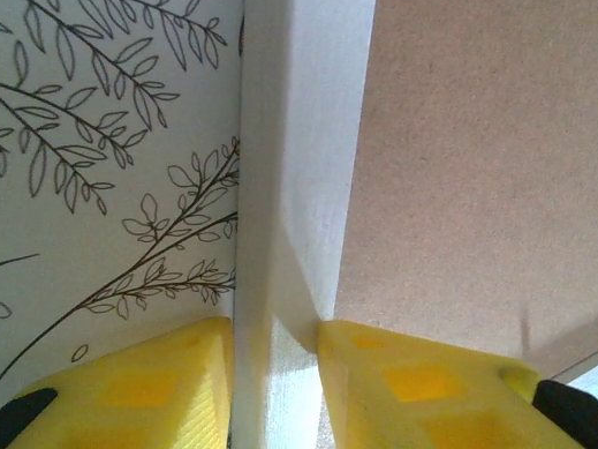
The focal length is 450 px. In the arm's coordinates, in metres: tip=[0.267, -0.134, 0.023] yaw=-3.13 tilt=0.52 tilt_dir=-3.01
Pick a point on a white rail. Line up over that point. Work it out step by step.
White rail: at (307, 126)
Spot straight below the gripper: (296, 337)
Offset right in the image: about 0.004 m
Offset up in the image: about 0.045 m
Image right, in the arm's axes = (cos(yaw), sin(yaw)) = (cos(-3.13), sin(-3.13)) = (-1.000, -0.012)
Image up, in the arm's axes = (-sin(yaw), cos(yaw)) = (0.012, -1.000)
Move = offset right * image right + offset up * image up = 0.004 * (-1.000, -0.012) + 0.045 * (0.012, -1.000) = (-0.003, -0.045) m
New position = tip + move = (0.267, -0.134) + (-0.003, -0.045) = (0.264, -0.179) m
Distance to move = sqrt((-0.003)^2 + (-0.045)^2) = 0.045 m
Lined up before moving (within 0.02 m)? 0.045 >= 0.02, so no
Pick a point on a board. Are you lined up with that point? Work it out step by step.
Board: at (502, 103)
Spot straight below the gripper: (296, 337)
Offset right in the image: about 0.069 m
Offset up in the image: about 0.039 m
Image right, in the arm's axes = (cos(yaw), sin(yaw)) = (cos(-3.13), sin(-3.13)) = (-1.000, -0.012)
Image up, in the arm's axes = (-sin(yaw), cos(yaw)) = (0.012, -1.000)
Move = offset right * image right + offset up * image up = 0.069 * (-1.000, -0.012) + 0.039 * (0.012, -1.000) = (-0.069, -0.040) m
New position = tip + move = (0.267, -0.134) + (-0.069, -0.040) = (0.198, -0.174) m
Distance to move = sqrt((-0.069)^2 + (-0.040)^2) = 0.080 m
Lined up (within 0.02 m)? 0.080 >= 0.02, so no
